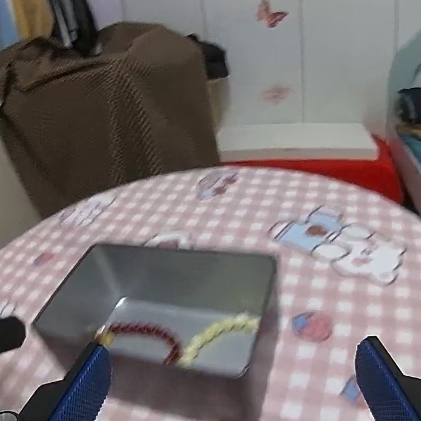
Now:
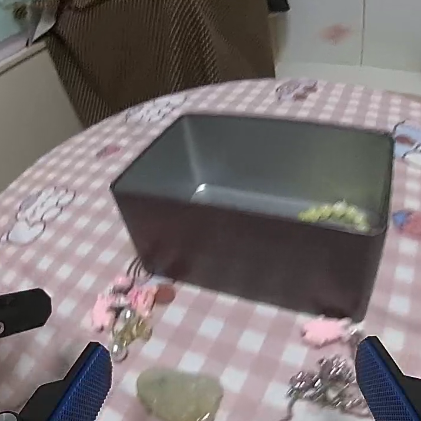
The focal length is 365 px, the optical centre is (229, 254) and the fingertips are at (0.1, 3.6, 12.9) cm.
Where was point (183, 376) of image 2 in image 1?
out of view
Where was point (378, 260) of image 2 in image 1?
[266, 375]
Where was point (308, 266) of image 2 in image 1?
[206, 384]
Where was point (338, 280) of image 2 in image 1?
[230, 396]
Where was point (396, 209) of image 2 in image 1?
[297, 312]
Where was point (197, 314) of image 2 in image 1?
out of view
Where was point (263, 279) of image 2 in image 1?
[171, 392]
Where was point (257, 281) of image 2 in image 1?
[166, 394]
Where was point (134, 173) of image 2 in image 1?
[52, 311]
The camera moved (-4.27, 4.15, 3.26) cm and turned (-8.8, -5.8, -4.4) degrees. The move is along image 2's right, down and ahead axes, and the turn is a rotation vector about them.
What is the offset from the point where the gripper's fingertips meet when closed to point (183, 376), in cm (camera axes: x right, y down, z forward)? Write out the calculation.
In image 1: out of view, so can't triangulate
Estimated depth ~ 18.3 cm
Right of the camera ~ -2.4 cm
Down from the camera ~ 6.4 cm
From the fingertips = (right, down, depth) - fingertips = (-2.4, 6.4, 18.3) - (0.1, 3.6, 12.9) = (-2.5, 2.8, 5.4) cm
Is that point where the fingertips would close? no
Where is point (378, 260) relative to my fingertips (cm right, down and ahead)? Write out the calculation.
In image 1: (266, 375)
Lens distortion: too large to triangulate
Estimated depth ~ 16.4 cm
Right of the camera ~ 7.1 cm
Down from the camera ~ 0.3 cm
From the fingertips = (right, down, depth) - fingertips = (7.1, 0.3, 16.4) - (0.1, 3.6, 12.9) = (7.0, -3.3, 3.5) cm
Is that point where the fingertips would close? no
